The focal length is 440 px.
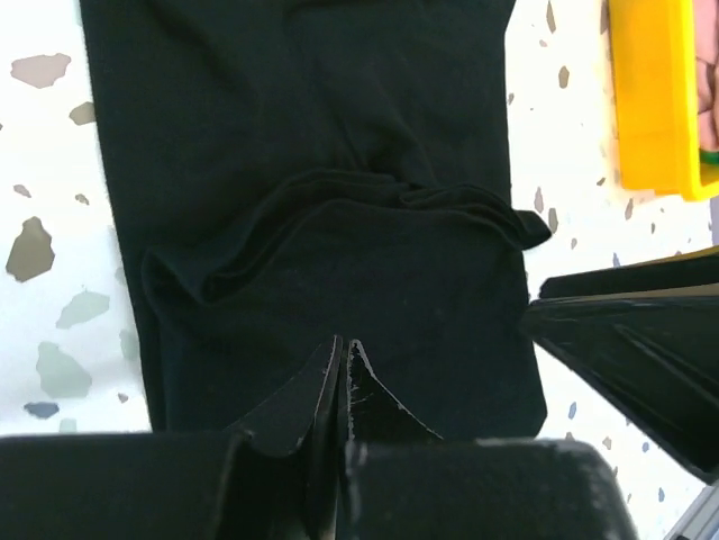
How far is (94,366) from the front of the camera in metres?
0.18

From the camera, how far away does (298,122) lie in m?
0.22

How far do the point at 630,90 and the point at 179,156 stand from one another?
0.36 meters

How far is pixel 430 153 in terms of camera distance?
0.863 feet

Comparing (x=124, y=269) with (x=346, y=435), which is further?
(x=124, y=269)

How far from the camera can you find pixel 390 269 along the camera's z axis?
0.25 metres

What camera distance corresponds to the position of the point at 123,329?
188 mm

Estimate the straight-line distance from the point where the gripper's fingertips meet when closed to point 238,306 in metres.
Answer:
0.07

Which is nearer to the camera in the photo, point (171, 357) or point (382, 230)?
point (171, 357)

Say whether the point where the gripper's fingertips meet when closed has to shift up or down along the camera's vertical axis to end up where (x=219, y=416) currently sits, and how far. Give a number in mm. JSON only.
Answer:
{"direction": "down", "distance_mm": 41}

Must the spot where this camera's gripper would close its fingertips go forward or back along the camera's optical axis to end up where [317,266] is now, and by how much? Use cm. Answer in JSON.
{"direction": "forward", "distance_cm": 7.6}

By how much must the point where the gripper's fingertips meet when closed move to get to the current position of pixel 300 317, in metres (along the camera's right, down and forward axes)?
(-0.025, -0.002, 0.072)

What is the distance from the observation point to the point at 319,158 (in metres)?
0.23

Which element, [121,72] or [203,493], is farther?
[121,72]

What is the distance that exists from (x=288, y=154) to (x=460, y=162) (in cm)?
11.6

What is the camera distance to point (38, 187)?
0.557ft

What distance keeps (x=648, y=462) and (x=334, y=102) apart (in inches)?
18.85

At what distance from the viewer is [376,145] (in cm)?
22.9

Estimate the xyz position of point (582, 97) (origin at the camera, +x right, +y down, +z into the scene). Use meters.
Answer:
(0.177, -0.144, 0.355)

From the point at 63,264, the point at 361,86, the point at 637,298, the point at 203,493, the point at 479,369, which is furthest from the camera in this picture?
the point at 479,369

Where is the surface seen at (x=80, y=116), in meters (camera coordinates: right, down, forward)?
(-0.116, -0.064, 0.175)

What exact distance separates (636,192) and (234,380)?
397 millimetres

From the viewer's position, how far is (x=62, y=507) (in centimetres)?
3.0

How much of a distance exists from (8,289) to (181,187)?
0.249ft

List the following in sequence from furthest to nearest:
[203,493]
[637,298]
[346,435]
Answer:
1. [637,298]
2. [346,435]
3. [203,493]

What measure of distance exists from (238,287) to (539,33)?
29.1cm

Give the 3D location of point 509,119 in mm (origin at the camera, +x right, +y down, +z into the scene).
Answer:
(102, -109, 310)
